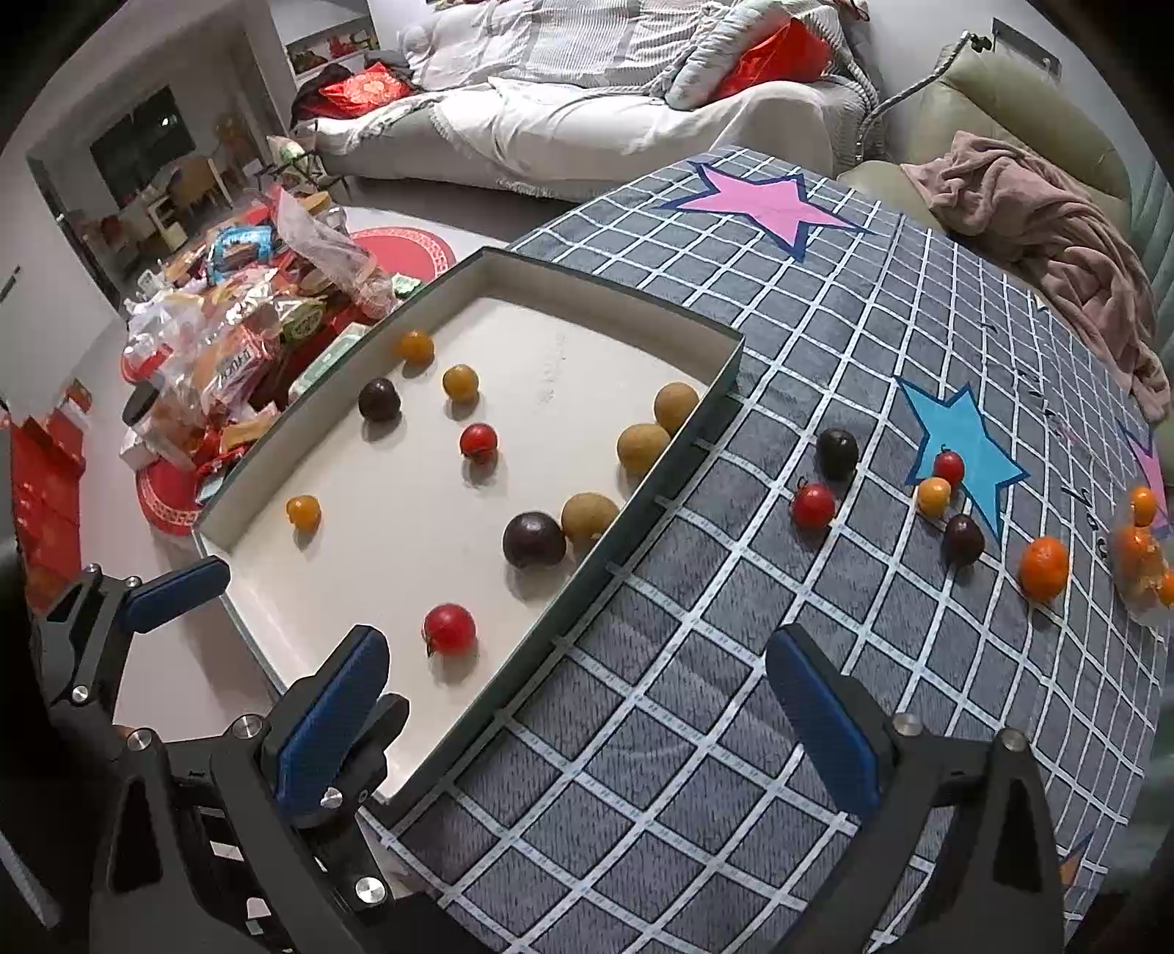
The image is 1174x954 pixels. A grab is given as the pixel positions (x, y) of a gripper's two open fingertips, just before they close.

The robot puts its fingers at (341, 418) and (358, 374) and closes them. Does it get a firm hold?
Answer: No

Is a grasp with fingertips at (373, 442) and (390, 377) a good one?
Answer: Yes

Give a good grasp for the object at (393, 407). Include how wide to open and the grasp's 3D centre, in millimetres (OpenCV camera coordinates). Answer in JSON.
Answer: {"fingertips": [[352, 430], [414, 386]], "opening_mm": 48, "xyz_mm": [-122, -60, 264]}

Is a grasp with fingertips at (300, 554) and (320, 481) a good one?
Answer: Yes

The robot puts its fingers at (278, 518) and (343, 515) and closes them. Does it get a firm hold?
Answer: Yes

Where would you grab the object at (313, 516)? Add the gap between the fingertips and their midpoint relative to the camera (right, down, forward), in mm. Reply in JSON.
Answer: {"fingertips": [[291, 544], [329, 489]], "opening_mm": 41, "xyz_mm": [-156, 9, 233]}

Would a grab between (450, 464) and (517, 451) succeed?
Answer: Yes

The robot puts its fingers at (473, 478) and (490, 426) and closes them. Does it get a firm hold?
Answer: Yes

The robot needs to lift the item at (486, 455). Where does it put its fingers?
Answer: [[483, 492], [485, 415]]

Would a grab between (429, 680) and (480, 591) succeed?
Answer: Yes

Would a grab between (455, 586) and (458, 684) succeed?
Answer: Yes

